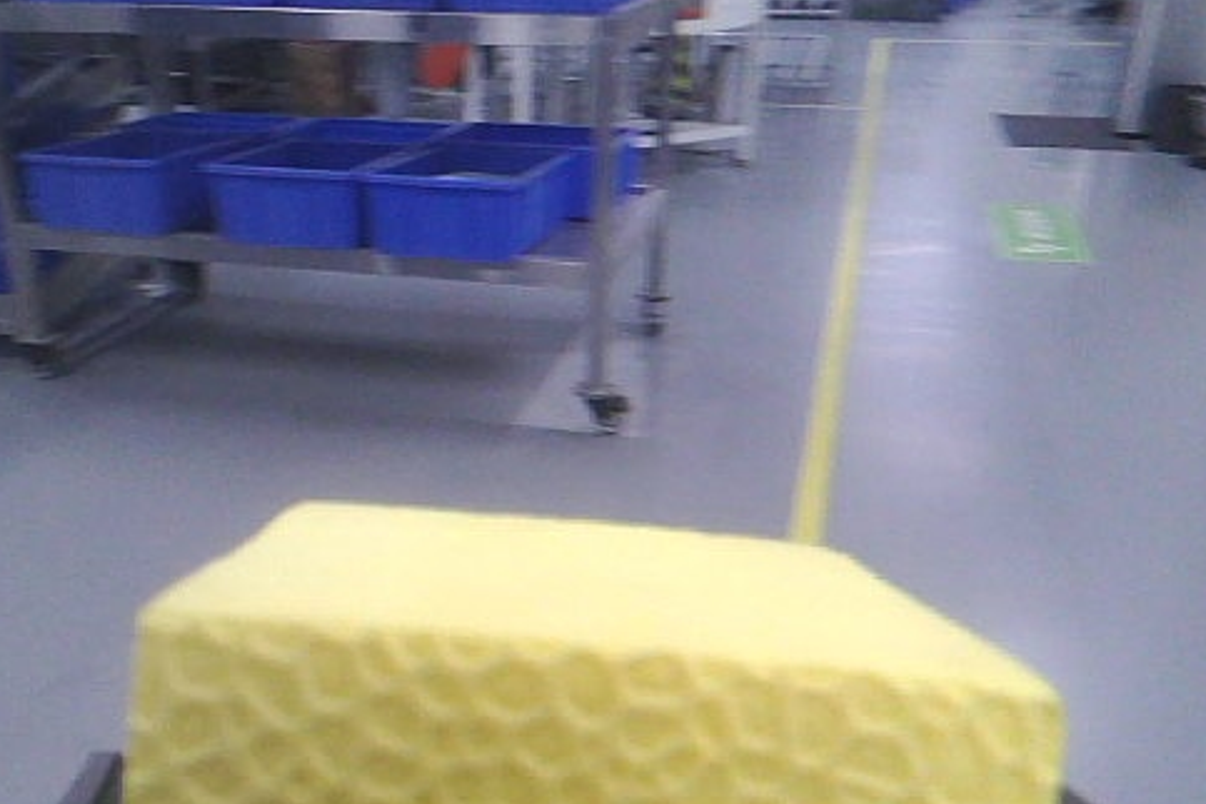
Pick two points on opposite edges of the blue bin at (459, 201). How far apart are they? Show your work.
Actual size ~ 42.9 cm
Endpoints: (367, 196), (564, 207)
Apparent size = sqrt((564 - 367)**2 + (207 - 196)**2) = 197 px
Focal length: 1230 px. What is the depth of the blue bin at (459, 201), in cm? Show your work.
Depth = focal length * actual size / apparent size = 1230 * 42.9 / 197 = 267.9 cm
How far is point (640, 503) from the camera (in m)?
2.339
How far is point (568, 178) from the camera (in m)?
2.694
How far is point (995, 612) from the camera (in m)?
1.990
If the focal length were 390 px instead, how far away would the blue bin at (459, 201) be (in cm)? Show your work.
Depth = focal length * actual size / apparent size = 390 * 42.9 / 197 = 84.9 cm
